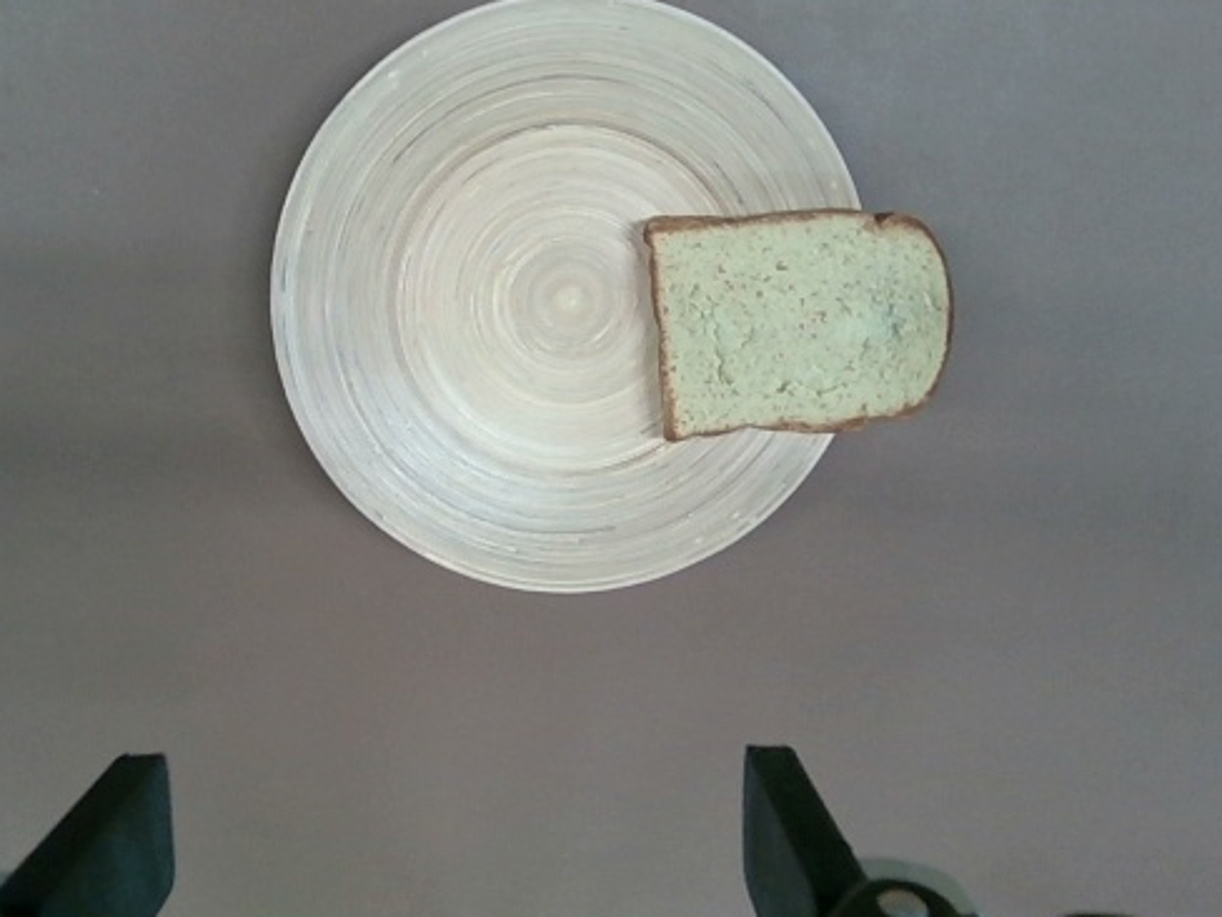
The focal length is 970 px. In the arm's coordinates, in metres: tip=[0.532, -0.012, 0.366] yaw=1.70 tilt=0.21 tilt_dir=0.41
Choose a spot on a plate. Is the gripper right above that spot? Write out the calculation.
Plate: at (462, 321)
Going straight down, the gripper lands at: (462, 323)
Offset right in the image ≈ 0.000 m
Offset up in the image ≈ 0.001 m
Image right, in the arm's axes = (cos(yaw), sin(yaw)) = (cos(1.70), sin(1.70)) = (-0.129, 0.992)
Image up, in the arm's axes = (-sin(yaw), cos(yaw)) = (-0.992, -0.129)
Move = offset right * image right + offset up * image up = 0.000 * (-0.129, 0.992) + 0.001 * (-0.992, -0.129) = (-0.001, 0.000) m
Target = tip + move = (0.532, -0.012) + (-0.001, 0.000) = (0.531, -0.012) m
Distance to move = sqrt((-0.001)^2 + 0.000^2) = 0.001 m
Lined up (within 0.02 m)? 0.001 < 0.02, so yes
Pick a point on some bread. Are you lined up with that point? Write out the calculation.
Bread: at (802, 321)
Going straight down, the gripper lands at: (462, 323)
Offset right in the image ≈ 0.169 m
Offset up in the image ≈ 0.005 m
Image right, in the arm's axes = (cos(yaw), sin(yaw)) = (cos(1.70), sin(1.70)) = (-0.129, 0.992)
Image up, in the arm's axes = (-sin(yaw), cos(yaw)) = (-0.992, -0.129)
Move = offset right * image right + offset up * image up = 0.169 * (-0.129, 0.992) + 0.005 * (-0.992, -0.129) = (-0.027, 0.167) m
Target = tip + move = (0.532, -0.012) + (-0.027, 0.167) = (0.505, 0.155) m
Distance to move = sqrt((-0.027)^2 + 0.167^2) = 0.169 m
Lined up (within 0.02 m)? 0.169 >= 0.02, so no
